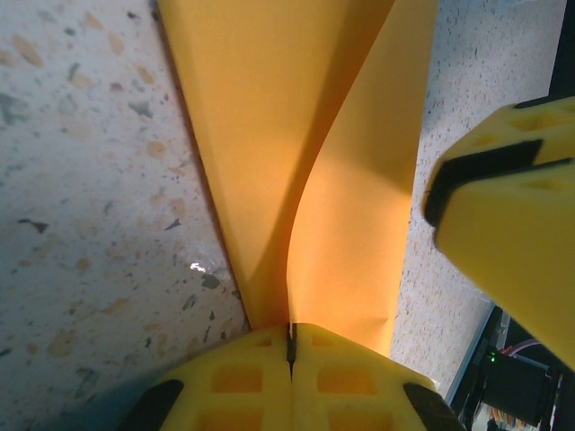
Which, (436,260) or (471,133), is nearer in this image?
(471,133)

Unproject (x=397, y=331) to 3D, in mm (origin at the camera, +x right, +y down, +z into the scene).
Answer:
(55, 59, 175)

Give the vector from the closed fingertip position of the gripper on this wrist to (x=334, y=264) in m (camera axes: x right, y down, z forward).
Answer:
(0.013, -0.020, 0.011)

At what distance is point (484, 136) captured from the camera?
0.271 ft

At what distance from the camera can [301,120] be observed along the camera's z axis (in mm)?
81

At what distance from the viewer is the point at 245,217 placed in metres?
0.075

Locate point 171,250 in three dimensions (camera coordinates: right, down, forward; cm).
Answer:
(-2.1, 0.6, 6.5)

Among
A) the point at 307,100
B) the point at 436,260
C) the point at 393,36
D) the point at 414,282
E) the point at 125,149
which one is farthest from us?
the point at 436,260

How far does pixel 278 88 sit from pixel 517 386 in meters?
0.455

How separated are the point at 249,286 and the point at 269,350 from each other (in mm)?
15

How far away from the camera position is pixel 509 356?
0.403 m

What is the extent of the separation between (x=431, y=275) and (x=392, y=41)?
141 millimetres

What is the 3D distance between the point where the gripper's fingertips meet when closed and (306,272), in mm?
19

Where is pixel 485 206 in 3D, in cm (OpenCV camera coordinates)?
(3.5, -0.1, 6.1)

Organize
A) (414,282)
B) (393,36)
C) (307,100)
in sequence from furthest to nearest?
(414,282) > (393,36) > (307,100)

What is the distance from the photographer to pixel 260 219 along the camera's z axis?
7.8 cm

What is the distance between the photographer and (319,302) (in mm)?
102

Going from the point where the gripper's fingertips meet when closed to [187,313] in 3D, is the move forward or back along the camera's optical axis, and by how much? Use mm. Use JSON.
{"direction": "back", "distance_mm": 23}

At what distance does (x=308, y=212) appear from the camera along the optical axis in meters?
0.091

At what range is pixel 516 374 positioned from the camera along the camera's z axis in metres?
0.388

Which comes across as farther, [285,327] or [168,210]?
[285,327]

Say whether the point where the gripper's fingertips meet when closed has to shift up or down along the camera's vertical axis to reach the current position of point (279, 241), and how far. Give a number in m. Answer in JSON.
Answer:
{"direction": "up", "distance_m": 0.028}

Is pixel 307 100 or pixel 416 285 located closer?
pixel 307 100

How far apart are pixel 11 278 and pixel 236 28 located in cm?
5.4

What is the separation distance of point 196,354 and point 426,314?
0.174 metres

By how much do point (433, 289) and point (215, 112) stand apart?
19.1 cm

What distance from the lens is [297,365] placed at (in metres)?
0.068
